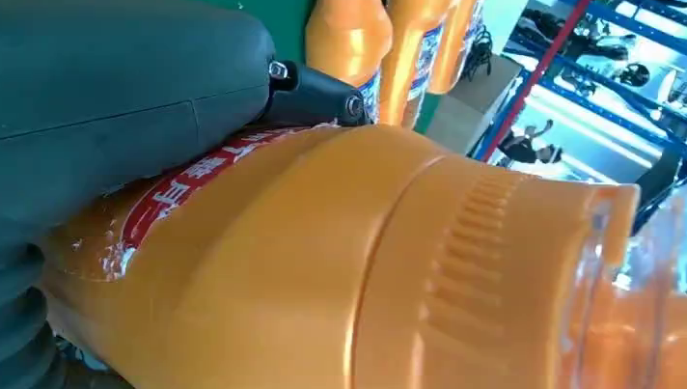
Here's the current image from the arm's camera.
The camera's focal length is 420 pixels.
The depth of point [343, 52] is 34.1 cm.
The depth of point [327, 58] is 34.8 cm.
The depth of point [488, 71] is 93.1 cm.
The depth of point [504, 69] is 95.1 cm.
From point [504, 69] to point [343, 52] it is 72.8 cm.
